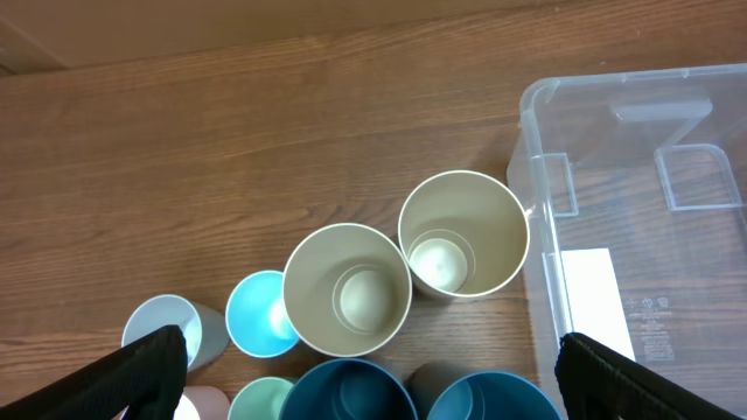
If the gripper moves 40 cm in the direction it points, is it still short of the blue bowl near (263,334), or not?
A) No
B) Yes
A
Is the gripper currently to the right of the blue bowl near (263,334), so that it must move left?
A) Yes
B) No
A
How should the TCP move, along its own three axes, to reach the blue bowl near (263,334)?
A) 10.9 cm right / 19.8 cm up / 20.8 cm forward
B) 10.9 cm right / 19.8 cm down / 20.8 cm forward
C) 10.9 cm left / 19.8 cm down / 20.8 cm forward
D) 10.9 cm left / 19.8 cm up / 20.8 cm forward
C
